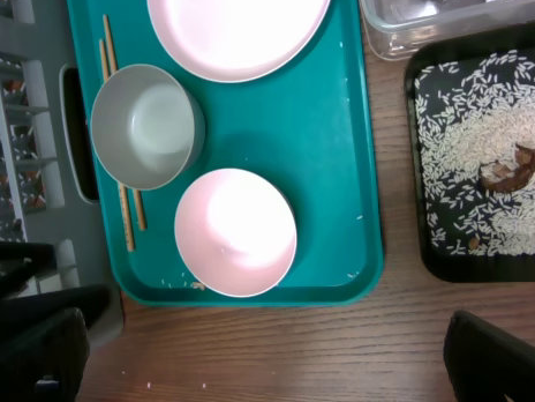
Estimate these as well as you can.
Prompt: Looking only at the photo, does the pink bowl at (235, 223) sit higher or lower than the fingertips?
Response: higher

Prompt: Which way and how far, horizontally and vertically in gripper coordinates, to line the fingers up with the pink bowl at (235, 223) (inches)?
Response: 1.2 inches to the left, 4.7 inches down

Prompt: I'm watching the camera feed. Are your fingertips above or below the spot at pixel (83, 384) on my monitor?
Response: above

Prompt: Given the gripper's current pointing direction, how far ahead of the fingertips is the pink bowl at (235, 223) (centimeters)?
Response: 26.7 centimeters

